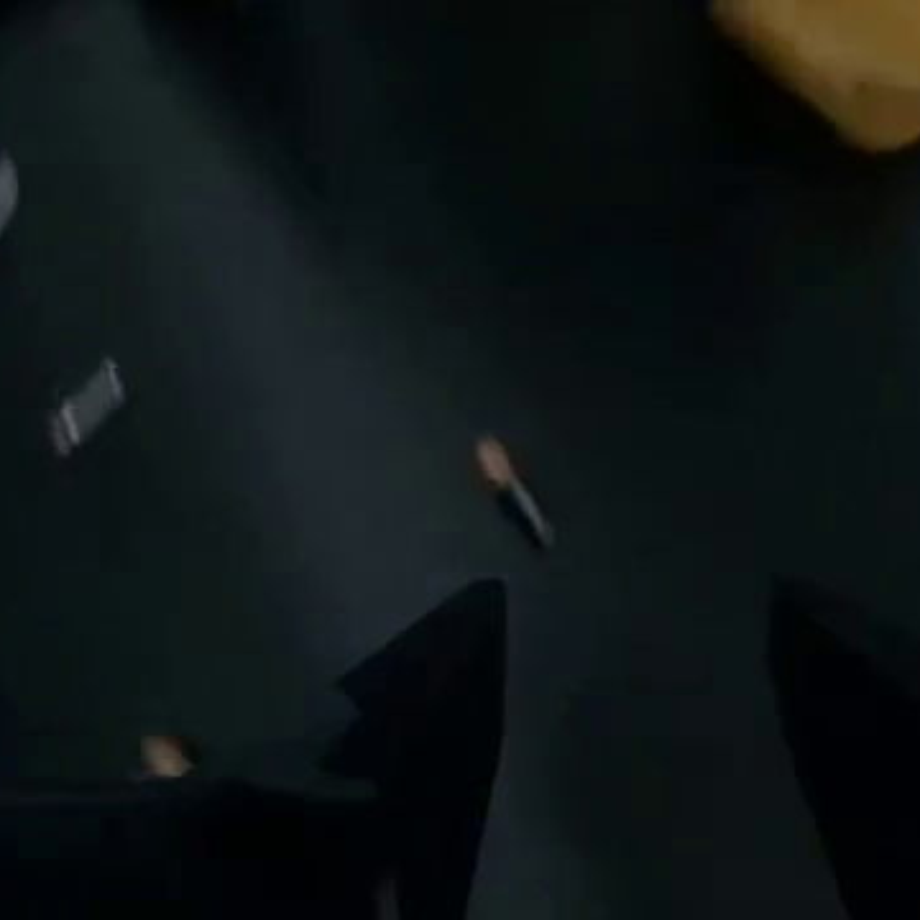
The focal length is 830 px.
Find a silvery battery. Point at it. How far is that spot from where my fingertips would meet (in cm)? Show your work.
Where the fingertips would meet: at (635, 602), depth ≈ 10.9 cm
Silvery battery: at (85, 410), depth ≈ 37.9 cm
Forward = object depth − fingertip depth = 37.9 − 10.9 = 27.0 cm
Right of the fingertips ≈ -22.7 cm
Down from the fingertips ≈ -4.2 cm
Distance = √(forward² + right² + down²) = √(27.0² + (-22.7)² + (-4.2)²) = 35.5 cm
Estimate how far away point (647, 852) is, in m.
0.323
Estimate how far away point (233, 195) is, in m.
0.408
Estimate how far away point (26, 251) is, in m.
0.402
